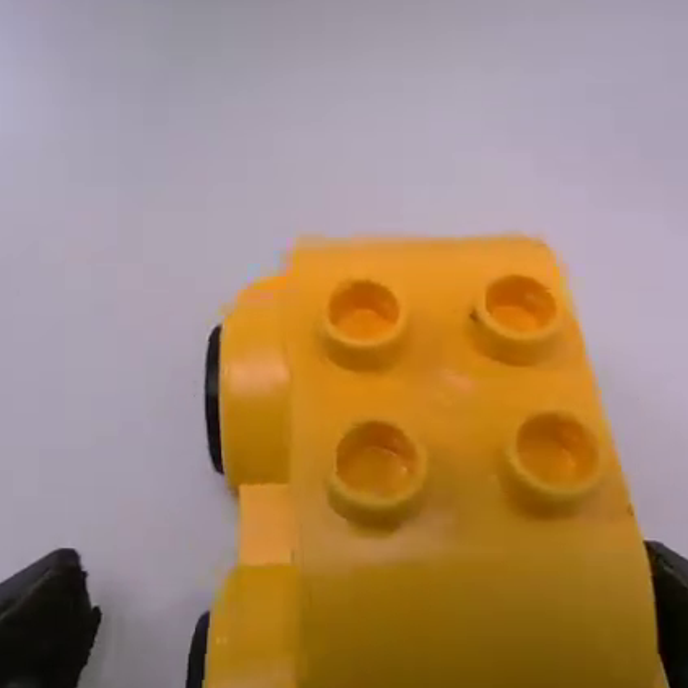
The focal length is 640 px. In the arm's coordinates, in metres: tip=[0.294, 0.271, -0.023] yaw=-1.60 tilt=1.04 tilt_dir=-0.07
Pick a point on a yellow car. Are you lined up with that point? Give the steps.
Yellow car: at (464, 617)
Going straight down, the gripper lands at: (358, 582)
Gap right in the picture ≈ 0.009 m
Gap up in the picture ≈ -0.010 m
Picture right, in the arm's axes = (cos(yaw), sin(yaw)) = (cos(-1.60), sin(-1.60)) = (-0.029, -1.000)
Picture up, in the arm's axes = (-sin(yaw), cos(yaw)) = (1.000, -0.029)
Move = gap right × picture right + gap up × picture up = 0.009 × (-0.029, -1.000) + (-0.010) × (1.000, -0.029) = (-0.010, -0.009) m
Target = tip + move = (0.294, 0.271) + (-0.010, -0.009) = (0.284, 0.262) m
Distance to move = √((-0.010)² + (-0.009)²) = 0.013 m
Lined up (within 0.02 m)? 0.013 < 0.02, so yes
